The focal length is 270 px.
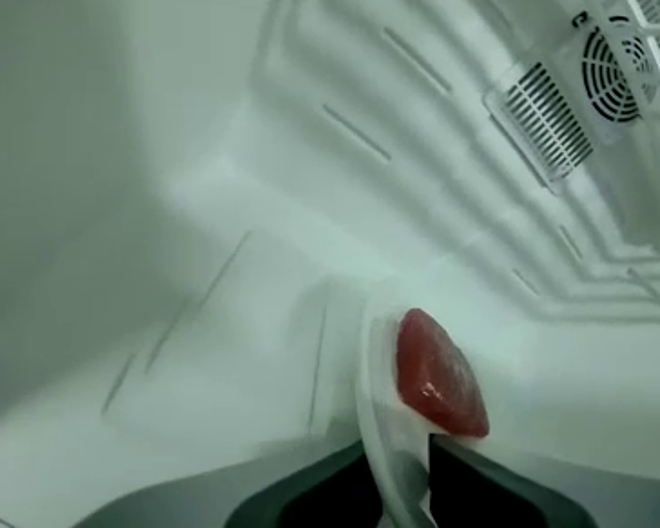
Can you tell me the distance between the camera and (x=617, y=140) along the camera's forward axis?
135mm

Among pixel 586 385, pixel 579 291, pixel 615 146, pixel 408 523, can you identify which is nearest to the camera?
pixel 408 523

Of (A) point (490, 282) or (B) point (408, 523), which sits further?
(A) point (490, 282)

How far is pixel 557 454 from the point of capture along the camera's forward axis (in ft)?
0.514

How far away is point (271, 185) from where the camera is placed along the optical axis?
0.196 m

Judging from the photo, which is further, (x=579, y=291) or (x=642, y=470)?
(x=579, y=291)

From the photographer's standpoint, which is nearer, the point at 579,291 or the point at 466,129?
the point at 466,129

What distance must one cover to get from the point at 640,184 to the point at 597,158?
0.066m

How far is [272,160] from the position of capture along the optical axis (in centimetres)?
18.7

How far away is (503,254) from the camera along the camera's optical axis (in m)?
0.212

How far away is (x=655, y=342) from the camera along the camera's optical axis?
12.4cm

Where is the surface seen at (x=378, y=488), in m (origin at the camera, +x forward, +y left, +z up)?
(0.078, -0.012, -0.079)

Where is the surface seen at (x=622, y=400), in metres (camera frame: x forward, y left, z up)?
(0.131, -0.245, -0.115)

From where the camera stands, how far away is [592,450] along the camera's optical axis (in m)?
0.133

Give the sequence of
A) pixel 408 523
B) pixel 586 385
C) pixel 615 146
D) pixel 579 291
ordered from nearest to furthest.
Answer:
pixel 408 523
pixel 615 146
pixel 586 385
pixel 579 291

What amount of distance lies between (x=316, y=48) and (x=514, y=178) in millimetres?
162

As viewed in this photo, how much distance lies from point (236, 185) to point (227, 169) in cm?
1.3

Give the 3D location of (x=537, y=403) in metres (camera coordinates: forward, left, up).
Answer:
(0.204, -0.206, -0.143)

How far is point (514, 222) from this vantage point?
194mm

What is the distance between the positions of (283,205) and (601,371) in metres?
0.313

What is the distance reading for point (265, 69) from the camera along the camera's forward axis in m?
0.151

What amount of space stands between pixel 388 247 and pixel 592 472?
266mm

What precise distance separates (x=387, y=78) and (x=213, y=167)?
0.391 feet
